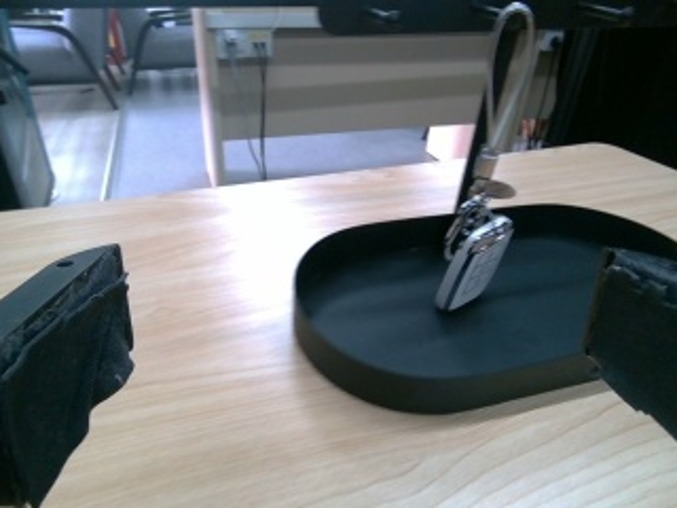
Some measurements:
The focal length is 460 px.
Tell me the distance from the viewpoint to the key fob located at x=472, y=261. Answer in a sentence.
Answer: The camera is 29.1 cm from the key fob located at x=472, y=261.
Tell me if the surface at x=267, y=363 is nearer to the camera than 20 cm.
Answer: no
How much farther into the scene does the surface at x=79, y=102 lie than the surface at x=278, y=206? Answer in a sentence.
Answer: Depth difference is 245.6 cm.
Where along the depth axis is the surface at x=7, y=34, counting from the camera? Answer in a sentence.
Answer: It's about 138.9 cm away.
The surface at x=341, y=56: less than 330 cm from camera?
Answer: yes
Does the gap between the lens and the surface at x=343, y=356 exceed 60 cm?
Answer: no
